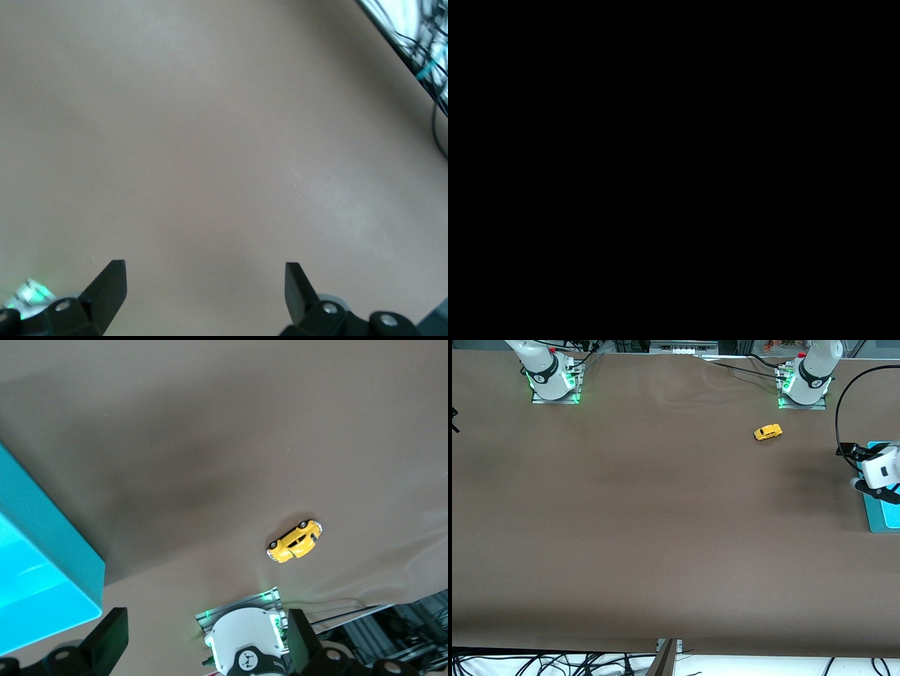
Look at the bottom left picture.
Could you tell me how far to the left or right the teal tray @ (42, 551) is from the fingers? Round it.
About 21 cm to the left, I think.

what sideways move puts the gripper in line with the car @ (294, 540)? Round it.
Something like 14 cm to the right.

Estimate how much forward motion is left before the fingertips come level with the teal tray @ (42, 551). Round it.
Looks like 16 cm.

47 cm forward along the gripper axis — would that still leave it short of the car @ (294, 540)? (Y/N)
N.

